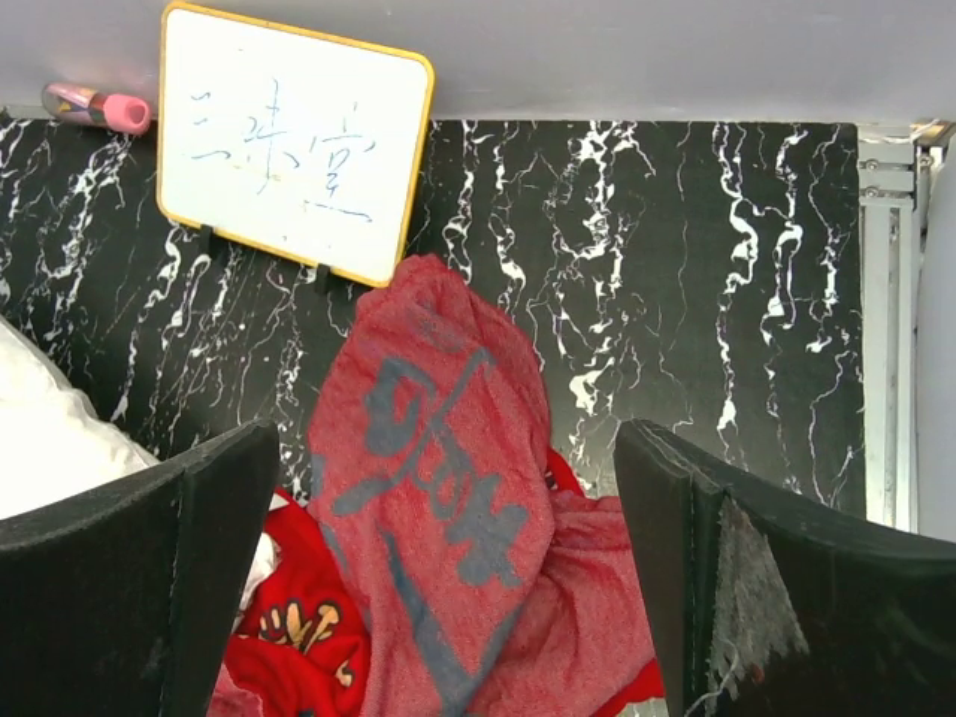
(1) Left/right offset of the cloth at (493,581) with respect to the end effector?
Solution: 0.8 inches to the right
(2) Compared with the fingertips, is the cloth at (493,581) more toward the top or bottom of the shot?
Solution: bottom
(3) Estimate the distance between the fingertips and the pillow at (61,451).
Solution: 17.2 inches
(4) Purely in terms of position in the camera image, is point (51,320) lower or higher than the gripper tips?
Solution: higher
